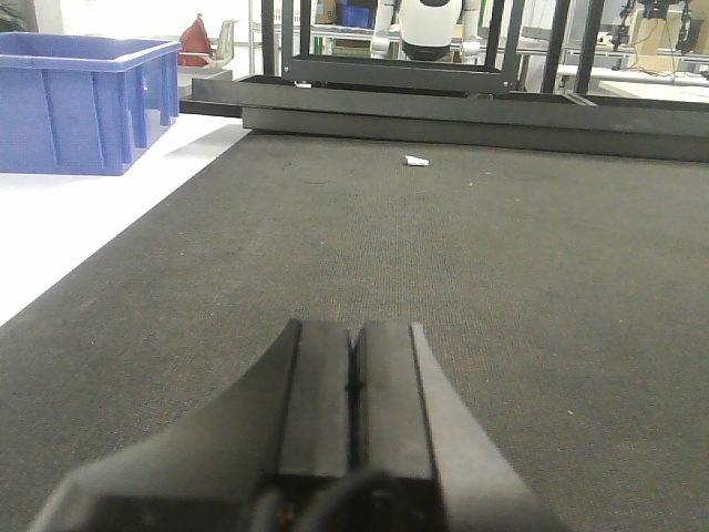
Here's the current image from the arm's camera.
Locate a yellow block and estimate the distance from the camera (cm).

No yellow block in this image

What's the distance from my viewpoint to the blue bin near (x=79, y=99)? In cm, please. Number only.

76.3

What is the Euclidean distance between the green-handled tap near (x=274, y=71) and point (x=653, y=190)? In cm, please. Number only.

No green-handled tap in view

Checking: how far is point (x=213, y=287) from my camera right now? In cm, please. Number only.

44.7

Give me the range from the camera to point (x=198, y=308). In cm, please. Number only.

41.5

